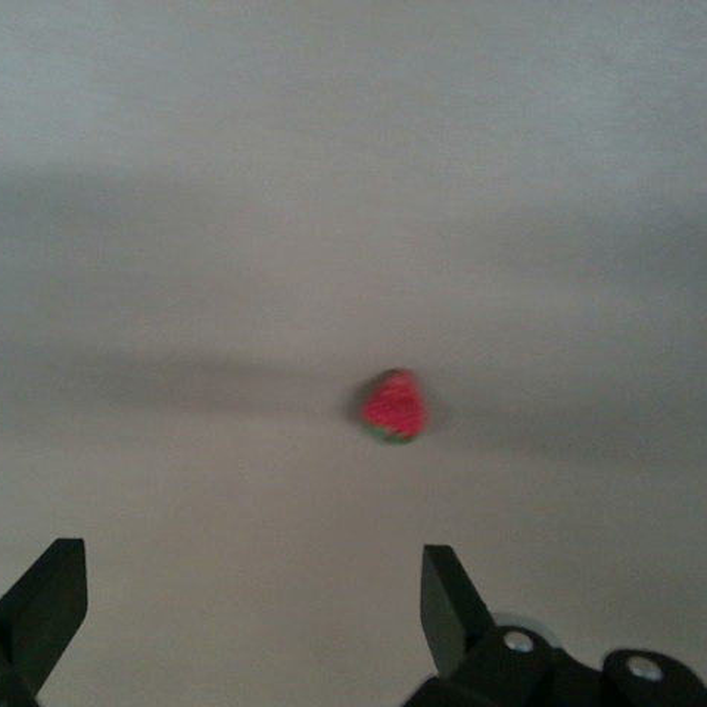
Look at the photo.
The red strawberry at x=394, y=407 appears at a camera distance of 29.0 centimeters.
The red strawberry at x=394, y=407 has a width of 3.2 centimeters.
